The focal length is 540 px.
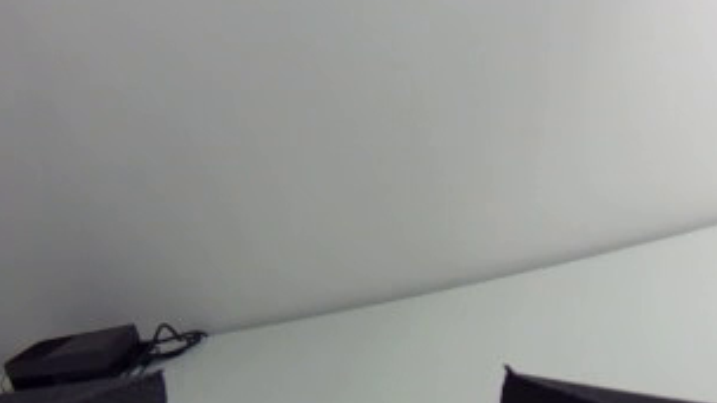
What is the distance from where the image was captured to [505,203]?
0.765 m

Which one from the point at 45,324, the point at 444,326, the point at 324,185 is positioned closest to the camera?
the point at 444,326

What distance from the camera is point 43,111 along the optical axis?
0.807 metres

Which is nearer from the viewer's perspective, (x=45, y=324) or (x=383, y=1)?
(x=383, y=1)

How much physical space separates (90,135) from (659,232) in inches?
36.54

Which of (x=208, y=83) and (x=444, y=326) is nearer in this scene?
(x=444, y=326)

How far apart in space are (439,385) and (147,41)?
65.5 centimetres

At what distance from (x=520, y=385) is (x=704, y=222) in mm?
826

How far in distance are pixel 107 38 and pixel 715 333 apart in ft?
3.004

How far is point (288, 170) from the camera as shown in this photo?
787 millimetres

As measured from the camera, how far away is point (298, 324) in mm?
795

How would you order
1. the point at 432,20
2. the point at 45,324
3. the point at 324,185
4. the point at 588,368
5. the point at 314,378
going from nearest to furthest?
the point at 588,368 → the point at 314,378 → the point at 432,20 → the point at 324,185 → the point at 45,324

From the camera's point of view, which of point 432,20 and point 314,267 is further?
point 314,267

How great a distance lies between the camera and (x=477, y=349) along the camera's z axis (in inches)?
21.77

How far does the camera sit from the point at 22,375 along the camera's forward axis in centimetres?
72.9

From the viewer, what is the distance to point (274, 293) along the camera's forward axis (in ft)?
2.702

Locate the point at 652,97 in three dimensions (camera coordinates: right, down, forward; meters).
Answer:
(0.443, -0.163, 0.714)

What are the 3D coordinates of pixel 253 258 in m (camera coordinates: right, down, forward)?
(-0.162, 0.087, 0.817)

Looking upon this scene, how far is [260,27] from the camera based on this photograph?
0.752 meters

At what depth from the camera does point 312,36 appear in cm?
74.8

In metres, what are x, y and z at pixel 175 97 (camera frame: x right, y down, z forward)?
(-0.279, -0.163, 0.782)

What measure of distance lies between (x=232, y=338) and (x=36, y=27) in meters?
0.642

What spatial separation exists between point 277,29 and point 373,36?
0.141 meters
